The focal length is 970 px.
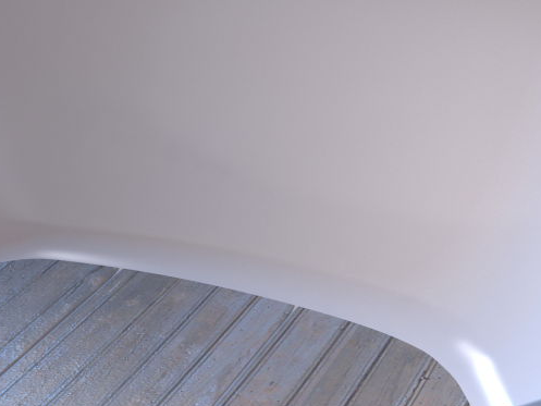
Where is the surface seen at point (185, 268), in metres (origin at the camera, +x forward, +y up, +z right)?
(1.95, -0.13, -0.17)

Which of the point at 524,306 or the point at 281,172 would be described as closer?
the point at 524,306

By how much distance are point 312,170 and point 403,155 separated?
0.19 m

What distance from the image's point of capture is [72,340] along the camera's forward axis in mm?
1816

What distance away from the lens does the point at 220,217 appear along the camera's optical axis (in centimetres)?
193

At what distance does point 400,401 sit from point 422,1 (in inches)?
26.0

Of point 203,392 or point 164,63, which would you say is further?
point 164,63

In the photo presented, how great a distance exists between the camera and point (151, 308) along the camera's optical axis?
1.87m

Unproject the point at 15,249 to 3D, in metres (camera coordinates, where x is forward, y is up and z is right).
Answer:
(2.07, -0.10, -0.53)

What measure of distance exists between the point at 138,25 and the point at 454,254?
0.76 m

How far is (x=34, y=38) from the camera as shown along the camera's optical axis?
1993mm

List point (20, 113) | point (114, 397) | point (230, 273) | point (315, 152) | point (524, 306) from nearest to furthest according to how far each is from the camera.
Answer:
point (524, 306)
point (114, 397)
point (315, 152)
point (230, 273)
point (20, 113)

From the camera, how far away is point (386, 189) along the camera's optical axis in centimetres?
174

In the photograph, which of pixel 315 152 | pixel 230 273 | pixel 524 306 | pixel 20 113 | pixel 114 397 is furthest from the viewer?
pixel 20 113

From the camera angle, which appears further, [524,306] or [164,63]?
[164,63]

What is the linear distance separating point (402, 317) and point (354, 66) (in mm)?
456

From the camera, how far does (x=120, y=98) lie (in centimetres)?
196

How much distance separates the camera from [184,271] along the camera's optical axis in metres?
1.95

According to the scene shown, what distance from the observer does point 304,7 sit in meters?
1.71

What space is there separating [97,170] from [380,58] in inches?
26.9

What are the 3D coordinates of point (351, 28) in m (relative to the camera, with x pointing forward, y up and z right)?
(1.68, 0.31, 0.14)

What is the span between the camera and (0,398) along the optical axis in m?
1.71

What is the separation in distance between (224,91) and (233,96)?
0.02 m
